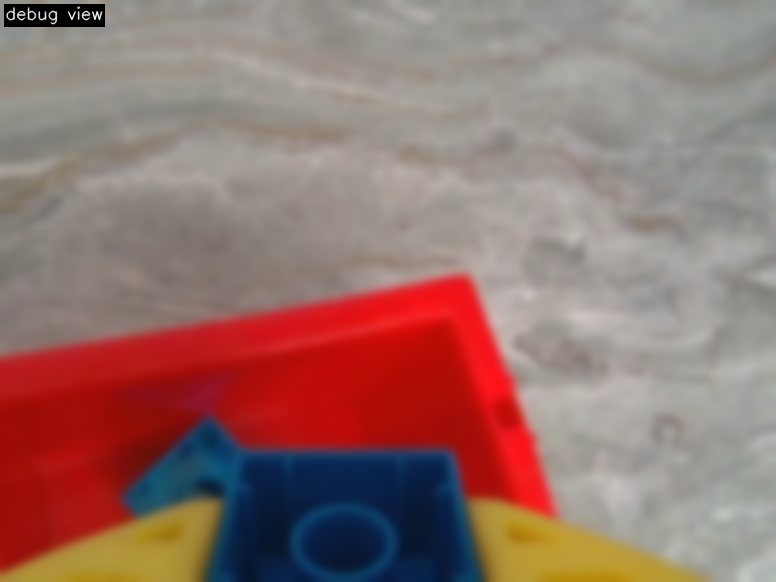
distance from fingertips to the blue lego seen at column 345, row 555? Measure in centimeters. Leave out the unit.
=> 0.4
